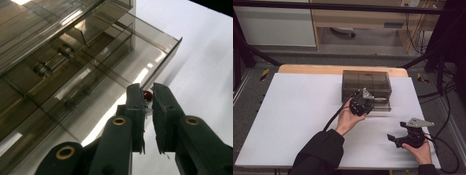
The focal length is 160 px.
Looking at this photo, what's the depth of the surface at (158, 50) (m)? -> 0.245
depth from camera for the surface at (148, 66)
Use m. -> 0.231
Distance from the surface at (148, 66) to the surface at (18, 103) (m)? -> 0.164
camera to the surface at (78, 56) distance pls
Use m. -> 0.160
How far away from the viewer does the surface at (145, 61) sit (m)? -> 0.236
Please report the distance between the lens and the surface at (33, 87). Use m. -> 0.138
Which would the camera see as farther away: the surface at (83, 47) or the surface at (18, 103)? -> surface at (83, 47)
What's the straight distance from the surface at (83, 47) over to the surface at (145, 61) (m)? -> 0.109
